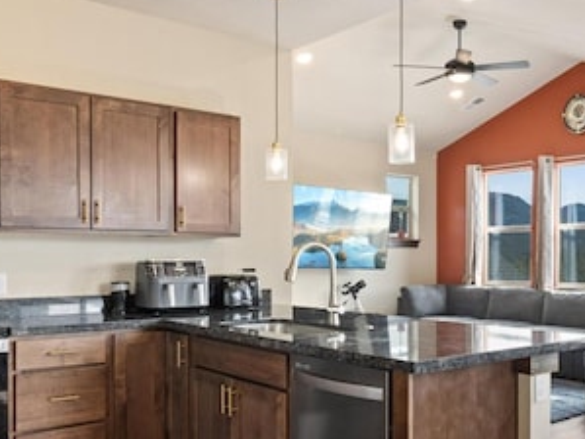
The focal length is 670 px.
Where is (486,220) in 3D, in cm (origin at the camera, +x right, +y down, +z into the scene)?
(249, 2, 853)

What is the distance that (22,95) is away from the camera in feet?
11.4

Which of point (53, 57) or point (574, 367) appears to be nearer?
point (53, 57)

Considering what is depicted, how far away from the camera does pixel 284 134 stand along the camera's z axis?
4.73m

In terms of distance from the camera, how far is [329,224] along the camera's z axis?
7.99m

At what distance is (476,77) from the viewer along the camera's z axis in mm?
6163

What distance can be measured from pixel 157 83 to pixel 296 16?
93 centimetres

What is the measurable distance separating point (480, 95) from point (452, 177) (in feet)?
4.72

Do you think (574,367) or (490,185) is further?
(490,185)

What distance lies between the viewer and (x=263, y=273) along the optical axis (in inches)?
180

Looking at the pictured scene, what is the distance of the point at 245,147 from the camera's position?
453cm

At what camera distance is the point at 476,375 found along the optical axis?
2294mm

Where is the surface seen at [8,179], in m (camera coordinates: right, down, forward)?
(-1.40, -0.19, 3.40)

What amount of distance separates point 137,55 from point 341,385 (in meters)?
2.62

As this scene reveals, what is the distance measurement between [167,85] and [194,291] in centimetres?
128

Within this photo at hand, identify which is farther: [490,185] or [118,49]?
[490,185]

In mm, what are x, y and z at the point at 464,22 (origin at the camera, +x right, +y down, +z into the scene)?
(1471, -1657, 5783)

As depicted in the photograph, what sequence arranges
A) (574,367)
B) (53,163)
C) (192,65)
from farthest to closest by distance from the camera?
(574,367), (192,65), (53,163)

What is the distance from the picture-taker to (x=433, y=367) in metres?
2.08

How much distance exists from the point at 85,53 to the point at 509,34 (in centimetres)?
402

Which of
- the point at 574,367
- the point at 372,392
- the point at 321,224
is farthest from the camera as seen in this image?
the point at 321,224

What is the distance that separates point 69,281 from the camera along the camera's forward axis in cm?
383

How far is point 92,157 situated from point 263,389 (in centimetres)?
168
